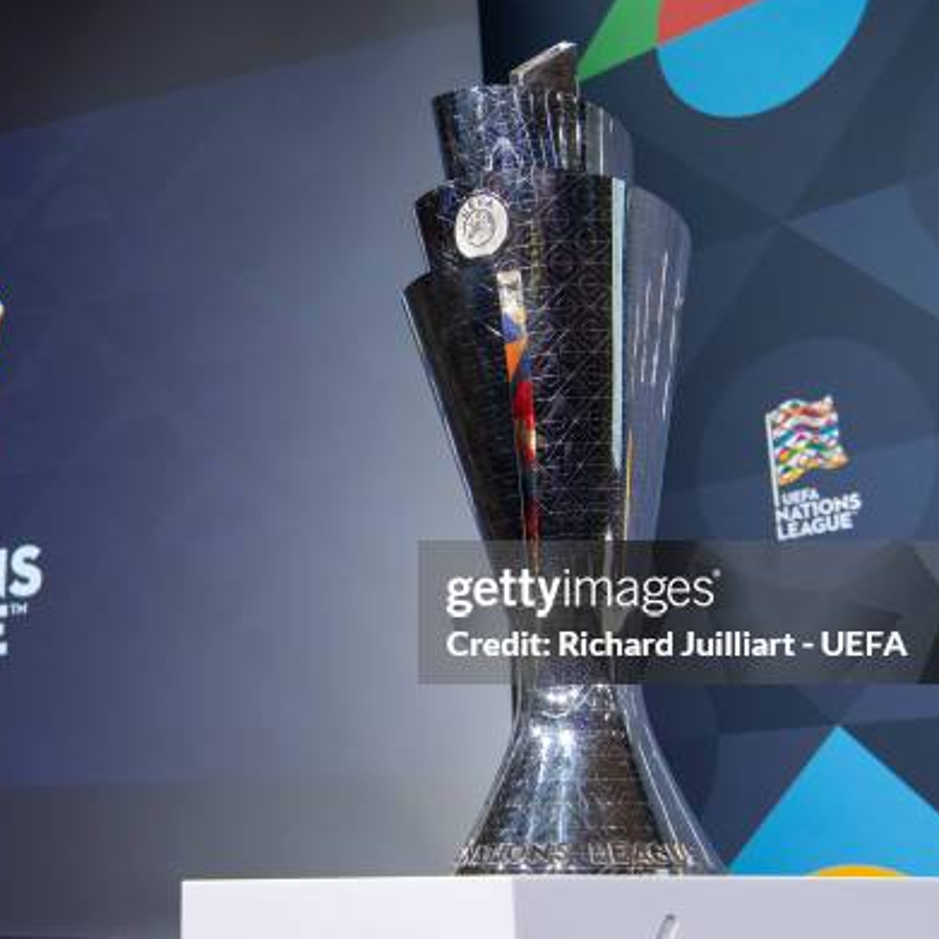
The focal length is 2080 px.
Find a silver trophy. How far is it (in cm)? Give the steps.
Position in the image: (555, 443)
Edges: (534, 61), (591, 868)
Span in the image = sqrt((591 - 534)**2 + (868 - 61)**2) = 809 px
Actual span ~ 69.0 cm
Depth = focal length * actual span / span in the image = 2080 * 69.0 / 809 = 177.4 cm
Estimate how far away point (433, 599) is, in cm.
264.4
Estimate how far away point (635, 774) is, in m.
1.710
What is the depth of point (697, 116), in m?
2.494
